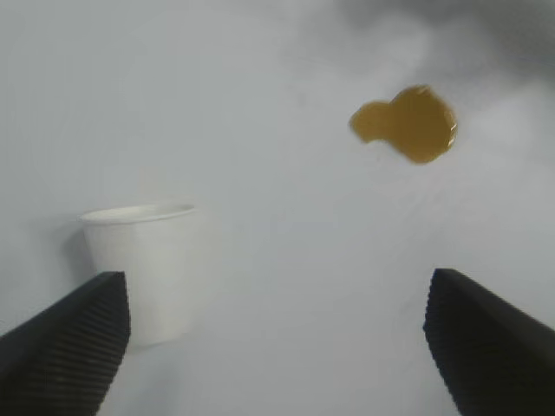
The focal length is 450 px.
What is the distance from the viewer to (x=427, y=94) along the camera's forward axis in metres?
0.33

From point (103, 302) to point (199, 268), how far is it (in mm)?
229

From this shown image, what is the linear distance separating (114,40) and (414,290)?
0.949ft

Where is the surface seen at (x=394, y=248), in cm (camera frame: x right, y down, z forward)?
(8.8, 4.1, 35.3)

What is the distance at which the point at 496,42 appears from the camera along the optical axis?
33.3 cm

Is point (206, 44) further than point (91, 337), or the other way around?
point (206, 44)

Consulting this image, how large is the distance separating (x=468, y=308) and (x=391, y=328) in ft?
0.87

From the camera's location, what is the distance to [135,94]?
31.8cm

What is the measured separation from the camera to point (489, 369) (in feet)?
0.31

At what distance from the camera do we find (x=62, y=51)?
12.32 inches

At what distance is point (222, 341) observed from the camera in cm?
34.8

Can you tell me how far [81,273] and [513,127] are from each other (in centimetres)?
33.7

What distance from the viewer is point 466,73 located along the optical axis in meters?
0.33

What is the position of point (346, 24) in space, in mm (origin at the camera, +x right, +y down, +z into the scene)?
(46, -125, 327)

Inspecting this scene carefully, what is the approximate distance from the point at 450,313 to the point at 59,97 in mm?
301

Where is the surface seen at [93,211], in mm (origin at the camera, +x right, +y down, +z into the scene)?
(-136, 11, 323)

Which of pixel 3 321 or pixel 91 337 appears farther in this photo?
pixel 3 321

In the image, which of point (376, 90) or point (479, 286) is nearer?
point (479, 286)

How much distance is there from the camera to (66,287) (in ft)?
1.09

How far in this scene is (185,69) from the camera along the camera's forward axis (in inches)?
12.60

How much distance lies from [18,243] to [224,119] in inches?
6.82
